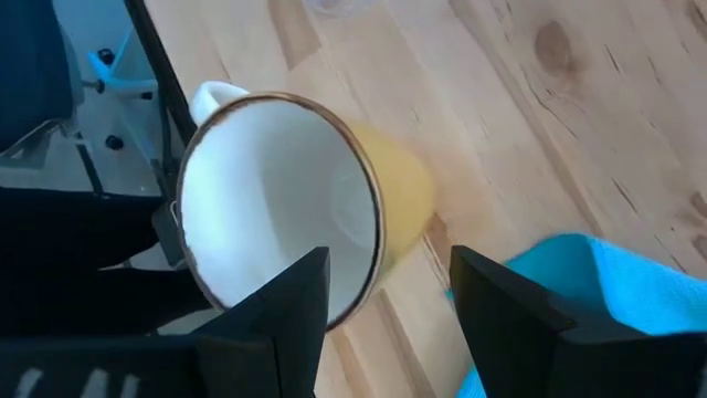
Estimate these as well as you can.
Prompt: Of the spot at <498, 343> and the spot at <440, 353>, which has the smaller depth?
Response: Of the spot at <498, 343> and the spot at <440, 353>, the one in front from the camera's view is the spot at <498, 343>.

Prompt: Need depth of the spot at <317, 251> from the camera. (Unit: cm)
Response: The estimated depth of the spot at <317, 251> from the camera is 10.2 cm.

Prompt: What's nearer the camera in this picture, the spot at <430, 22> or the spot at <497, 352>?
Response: The nearer to the camera, of the spot at <430, 22> and the spot at <497, 352>, is the spot at <497, 352>.

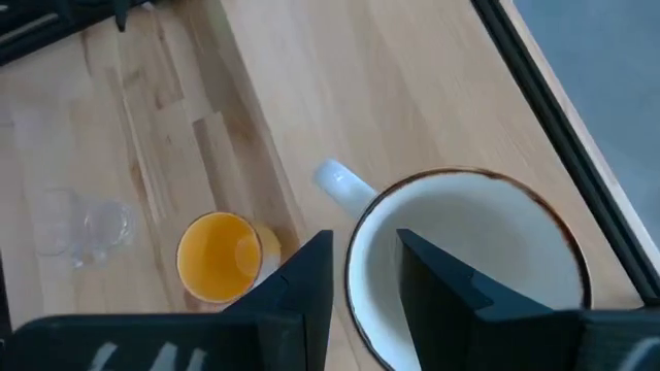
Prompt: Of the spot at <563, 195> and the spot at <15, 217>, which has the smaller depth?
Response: Of the spot at <563, 195> and the spot at <15, 217>, the one in front from the camera's view is the spot at <563, 195>.

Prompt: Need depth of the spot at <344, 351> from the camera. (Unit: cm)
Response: The estimated depth of the spot at <344, 351> from the camera is 38.1 cm.

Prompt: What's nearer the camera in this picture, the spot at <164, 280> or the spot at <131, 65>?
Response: The nearer to the camera, of the spot at <164, 280> and the spot at <131, 65>, is the spot at <164, 280>.

